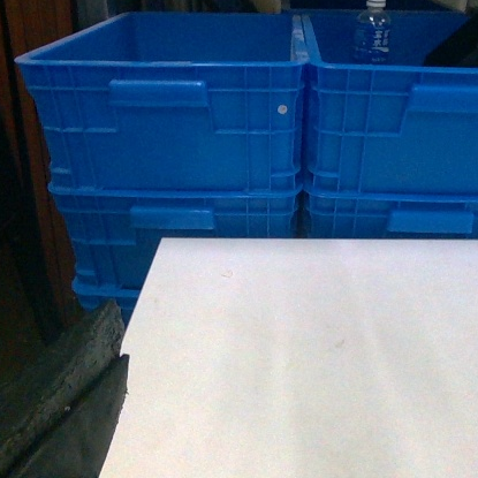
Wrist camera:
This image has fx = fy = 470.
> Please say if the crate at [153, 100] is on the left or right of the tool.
Left
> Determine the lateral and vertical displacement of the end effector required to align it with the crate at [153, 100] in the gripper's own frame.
Left by 13.7 centimetres and down by 7.8 centimetres
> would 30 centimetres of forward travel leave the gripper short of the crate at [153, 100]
Yes
